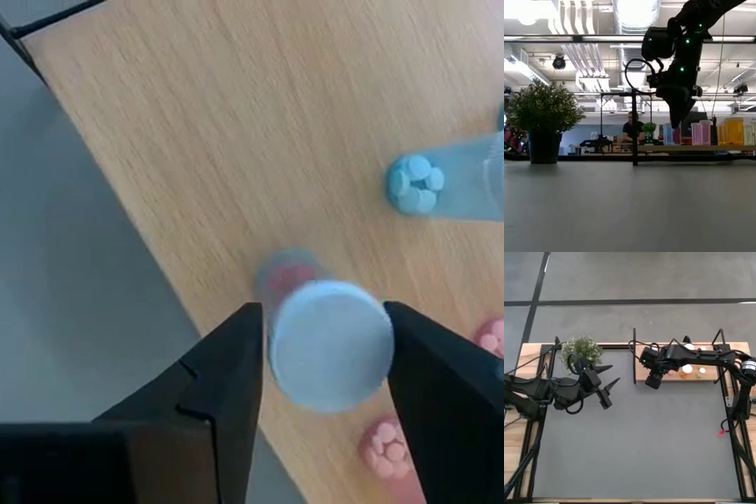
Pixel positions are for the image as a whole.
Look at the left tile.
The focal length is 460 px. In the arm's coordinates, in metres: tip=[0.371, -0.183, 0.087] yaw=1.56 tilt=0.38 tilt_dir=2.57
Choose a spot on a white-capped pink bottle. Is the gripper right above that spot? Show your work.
White-capped pink bottle: pixel (326, 343)
Where the gripper would land: (335, 329)
Offset right in the image ≈ -0.008 m
Offset up in the image ≈ 0.001 m
Image right, in the arm's axes = (cos(yaw), sin(yaw)) = (cos(1.56), sin(1.56)) = (0.011, 1.000)
Image up, in the arm's axes = (-sin(yaw), cos(yaw)) = (-1.000, 0.011)
Move = offset right · image right + offset up · image up = -0.008 · (0.011, 1.000) + 0.001 · (-1.000, 0.011) = (-0.001, -0.008) m
Target = tip + move = (0.371, -0.183) + (-0.001, -0.008) = (0.370, -0.191) m
Length of the move = √((-0.001)² + (-0.008)²) = 0.008 m
Lined up (within 0.02 m)? 0.008 < 0.02, so yes
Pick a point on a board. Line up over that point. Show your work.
Board: pixel (194, 167)
Where the gripper would land: (335, 329)
Offset right in the image ≈ -0.032 m
Offset up in the image ≈ 0.043 m
Image right, in the arm's axes = (cos(yaw), sin(yaw)) = (cos(1.56), sin(1.56)) = (0.011, 1.000)
Image up, in the arm's axes = (-sin(yaw), cos(yaw)) = (-1.000, 0.011)
Move = offset right · image right + offset up · image up = -0.032 · (0.011, 1.000) + 0.043 · (-1.000, 0.011) = (-0.043, -0.032) m
Target = tip + move = (0.371, -0.183) + (-0.043, -0.032) = (0.328, -0.215) m
Length of the move = √((-0.043)² + (-0.032)²) = 0.054 m
Already lined up (within 0.02 m)? 0.054 ≥ 0.02, so no
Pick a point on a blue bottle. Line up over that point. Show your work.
Blue bottle: pixel (503, 177)
Where the gripper would land: (335, 329)
Offset right in the image ≈ 0.035 m
Offset up in the image ≈ 0.035 m
Image right, in the arm's axes = (cos(yaw), sin(yaw)) = (cos(1.56), sin(1.56)) = (0.011, 1.000)
Image up, in the arm's axes = (-sin(yaw), cos(yaw)) = (-1.000, 0.011)
Move = offset right · image right + offset up · image up = 0.035 · (0.011, 1.000) + 0.035 · (-1.000, 0.011) = (-0.035, 0.035) m
Target = tip + move = (0.371, -0.183) + (-0.035, 0.035) = (0.336, -0.148) m
Length of the move = √((-0.035)² + 0.035²) = 0.049 m
Already lined up (within 0.02 m)? 0.049 ≥ 0.02, so no
